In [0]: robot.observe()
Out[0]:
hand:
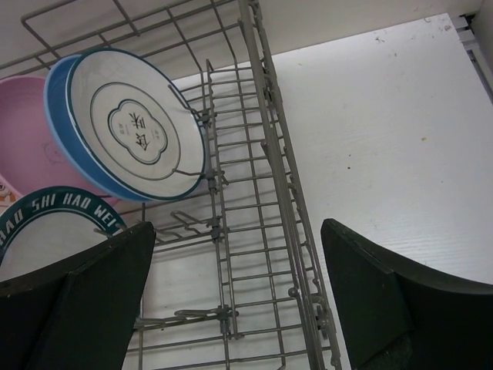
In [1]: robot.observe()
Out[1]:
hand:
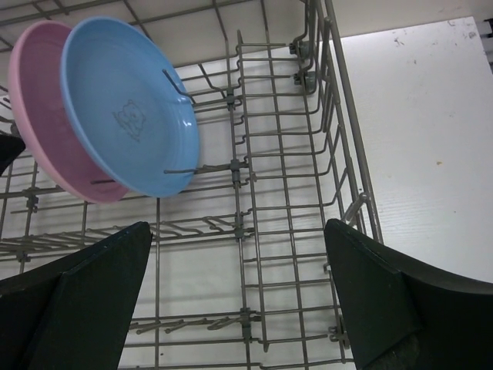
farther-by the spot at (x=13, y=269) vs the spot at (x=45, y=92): 19.9 centimeters
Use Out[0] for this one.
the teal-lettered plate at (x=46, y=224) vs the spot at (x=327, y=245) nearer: the spot at (x=327, y=245)
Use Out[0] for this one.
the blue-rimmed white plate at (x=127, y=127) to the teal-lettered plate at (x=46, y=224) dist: 13.5 centimeters
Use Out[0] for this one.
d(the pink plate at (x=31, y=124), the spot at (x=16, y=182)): 8.0 centimeters
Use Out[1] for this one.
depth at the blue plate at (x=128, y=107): 32.5 centimeters
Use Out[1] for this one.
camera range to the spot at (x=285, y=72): 45.7 centimeters
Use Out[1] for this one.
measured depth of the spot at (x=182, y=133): 39.4 centimeters
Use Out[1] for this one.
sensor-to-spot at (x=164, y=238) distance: 41.4 centimeters
